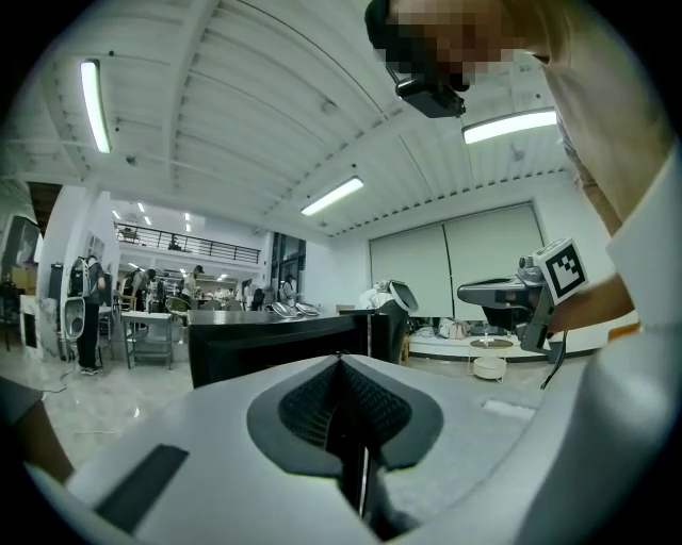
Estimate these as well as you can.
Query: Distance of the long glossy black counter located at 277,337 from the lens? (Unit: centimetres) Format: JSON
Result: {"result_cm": 23.4}
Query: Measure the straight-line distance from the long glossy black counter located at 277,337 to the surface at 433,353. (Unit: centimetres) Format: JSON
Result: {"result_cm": 314.0}
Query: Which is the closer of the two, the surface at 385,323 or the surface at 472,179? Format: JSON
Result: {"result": "surface at 385,323"}
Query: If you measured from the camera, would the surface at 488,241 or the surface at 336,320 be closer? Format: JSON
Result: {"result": "surface at 336,320"}
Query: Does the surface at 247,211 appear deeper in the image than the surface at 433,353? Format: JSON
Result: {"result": true}
